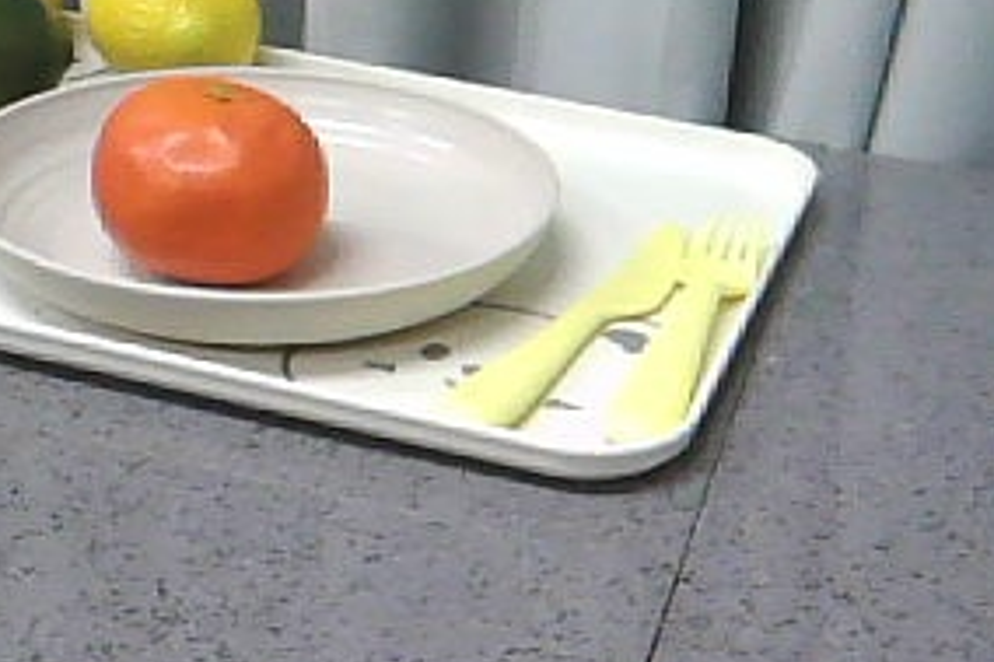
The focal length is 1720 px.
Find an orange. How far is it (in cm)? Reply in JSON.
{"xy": [208, 176], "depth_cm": 51.5}
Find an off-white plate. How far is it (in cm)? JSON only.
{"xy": [442, 194], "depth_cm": 62.2}
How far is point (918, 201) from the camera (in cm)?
68.0
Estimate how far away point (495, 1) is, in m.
0.76
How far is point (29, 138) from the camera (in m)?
0.60
